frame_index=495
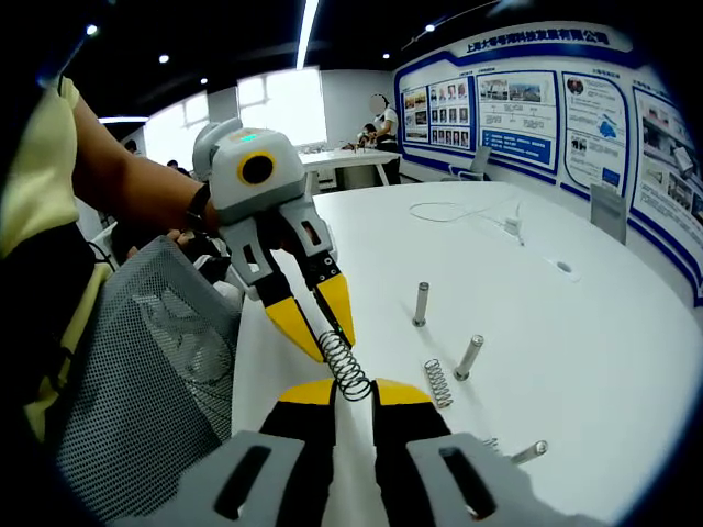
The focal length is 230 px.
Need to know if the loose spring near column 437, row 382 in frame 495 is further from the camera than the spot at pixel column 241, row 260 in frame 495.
Yes.
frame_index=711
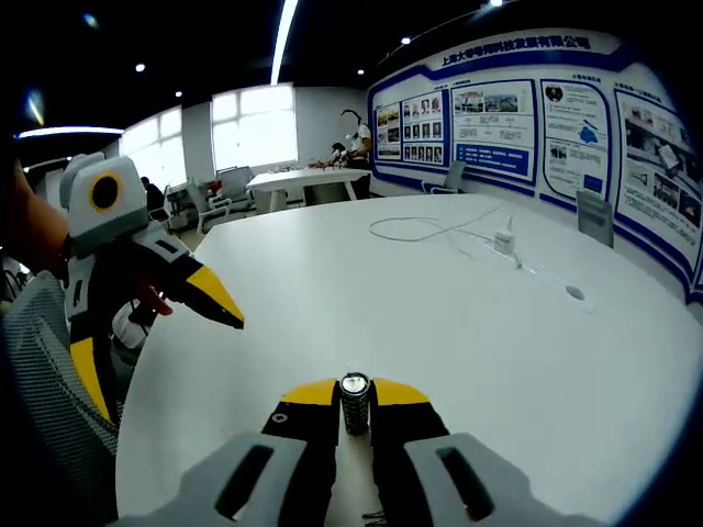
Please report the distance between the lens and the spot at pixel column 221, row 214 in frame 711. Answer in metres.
Approx. 2.05 metres.
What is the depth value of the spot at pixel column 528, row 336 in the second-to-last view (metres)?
Approx. 0.23 metres.
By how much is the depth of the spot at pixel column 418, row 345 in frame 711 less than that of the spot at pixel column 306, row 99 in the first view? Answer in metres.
3.31 metres.
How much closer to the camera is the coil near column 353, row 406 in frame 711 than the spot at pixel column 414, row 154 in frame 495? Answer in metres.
3.76 metres.
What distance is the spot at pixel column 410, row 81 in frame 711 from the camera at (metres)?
Approx. 2.57 metres.
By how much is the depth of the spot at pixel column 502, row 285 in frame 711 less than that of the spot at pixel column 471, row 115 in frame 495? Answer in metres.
1.91 metres.
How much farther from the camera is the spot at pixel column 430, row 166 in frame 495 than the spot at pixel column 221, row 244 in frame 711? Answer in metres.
3.02 metres.
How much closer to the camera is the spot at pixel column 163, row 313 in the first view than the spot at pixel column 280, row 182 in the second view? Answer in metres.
1.70 metres.
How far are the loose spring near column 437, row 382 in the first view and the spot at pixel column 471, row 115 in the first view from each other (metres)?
Approx. 3.23 metres.
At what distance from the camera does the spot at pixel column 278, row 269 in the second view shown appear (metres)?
Approx. 0.35 metres.
